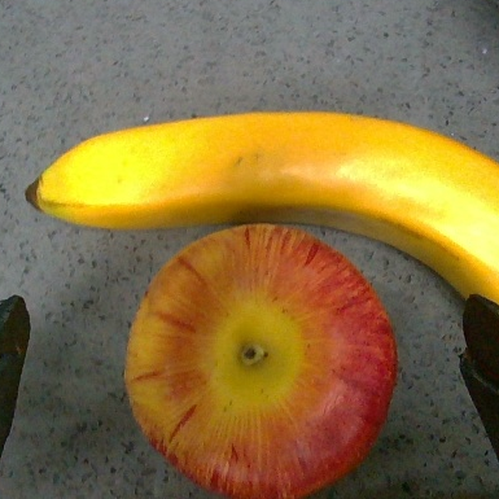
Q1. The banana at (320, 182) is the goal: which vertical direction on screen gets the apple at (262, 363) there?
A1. up

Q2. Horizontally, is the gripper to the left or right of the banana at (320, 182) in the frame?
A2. left

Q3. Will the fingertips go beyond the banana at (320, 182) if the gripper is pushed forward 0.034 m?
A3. No

